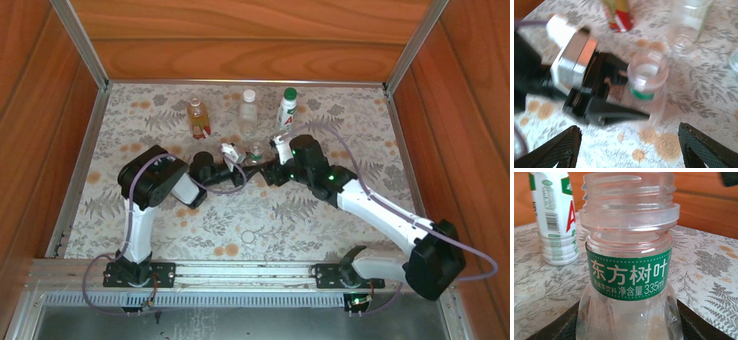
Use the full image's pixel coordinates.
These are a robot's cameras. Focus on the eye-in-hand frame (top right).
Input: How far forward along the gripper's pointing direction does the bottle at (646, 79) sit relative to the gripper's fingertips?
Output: 0.05 metres
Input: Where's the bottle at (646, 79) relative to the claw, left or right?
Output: right
